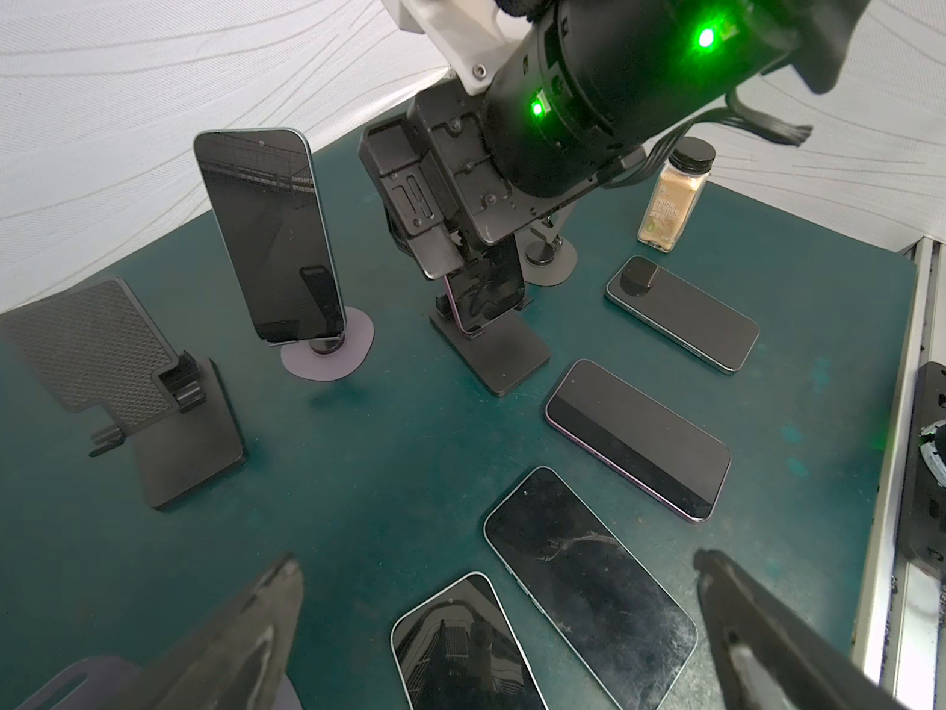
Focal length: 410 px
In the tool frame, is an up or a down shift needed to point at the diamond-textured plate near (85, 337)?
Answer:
down
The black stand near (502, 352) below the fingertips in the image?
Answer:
no
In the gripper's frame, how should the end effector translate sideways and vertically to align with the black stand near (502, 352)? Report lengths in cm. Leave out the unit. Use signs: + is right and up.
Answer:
1.0, -8.8
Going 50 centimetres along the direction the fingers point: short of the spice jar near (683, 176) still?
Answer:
no
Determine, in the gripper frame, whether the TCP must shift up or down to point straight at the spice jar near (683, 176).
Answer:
up
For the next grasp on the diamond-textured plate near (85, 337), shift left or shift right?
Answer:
left
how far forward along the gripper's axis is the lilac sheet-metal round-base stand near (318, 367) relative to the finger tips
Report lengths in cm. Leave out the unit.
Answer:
26.7
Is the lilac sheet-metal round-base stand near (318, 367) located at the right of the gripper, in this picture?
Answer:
no
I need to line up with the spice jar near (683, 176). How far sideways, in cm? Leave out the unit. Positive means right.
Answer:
19.2
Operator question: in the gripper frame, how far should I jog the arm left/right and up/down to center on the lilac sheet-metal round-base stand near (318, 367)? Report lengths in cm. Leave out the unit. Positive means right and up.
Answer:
-16.1, -9.7
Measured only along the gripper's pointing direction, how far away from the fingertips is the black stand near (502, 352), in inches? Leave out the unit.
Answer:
10.9
